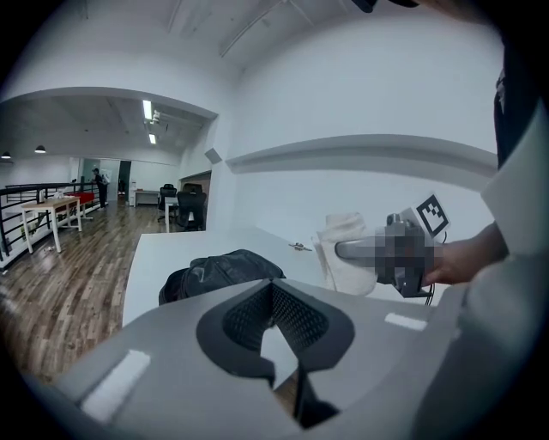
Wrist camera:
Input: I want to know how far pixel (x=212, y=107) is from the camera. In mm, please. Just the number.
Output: 1351
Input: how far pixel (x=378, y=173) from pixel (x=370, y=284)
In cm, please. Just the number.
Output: 72.7
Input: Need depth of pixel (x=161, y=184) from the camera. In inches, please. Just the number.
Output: 173.8
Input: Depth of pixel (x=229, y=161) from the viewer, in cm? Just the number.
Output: 160.5
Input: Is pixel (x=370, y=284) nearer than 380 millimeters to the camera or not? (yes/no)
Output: yes
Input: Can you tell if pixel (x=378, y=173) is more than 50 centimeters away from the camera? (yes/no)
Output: yes
